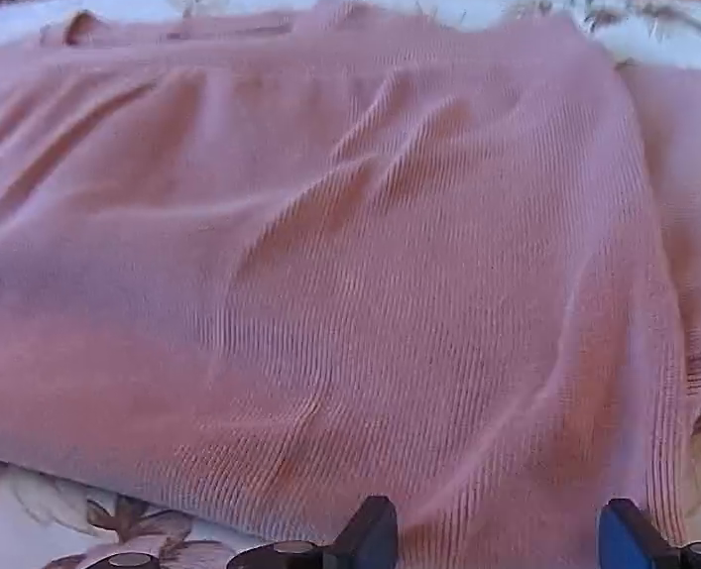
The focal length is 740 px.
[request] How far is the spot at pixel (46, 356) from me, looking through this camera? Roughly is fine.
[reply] It's about 0.22 metres away.
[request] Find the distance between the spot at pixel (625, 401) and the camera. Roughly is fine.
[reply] Estimated at 0.17 metres.
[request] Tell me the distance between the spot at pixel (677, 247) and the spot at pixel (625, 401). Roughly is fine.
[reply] They're about 0.07 metres apart.
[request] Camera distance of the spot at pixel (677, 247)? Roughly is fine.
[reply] The camera is 0.22 metres from the spot at pixel (677, 247).
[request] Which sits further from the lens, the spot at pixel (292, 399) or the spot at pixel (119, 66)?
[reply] The spot at pixel (119, 66) is further away.
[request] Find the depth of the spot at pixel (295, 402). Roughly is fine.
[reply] About 0.20 metres from the camera.
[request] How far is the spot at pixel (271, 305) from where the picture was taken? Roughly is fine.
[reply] The camera is 0.22 metres from the spot at pixel (271, 305).
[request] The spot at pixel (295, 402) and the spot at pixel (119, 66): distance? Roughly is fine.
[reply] Around 0.22 metres, point to point.
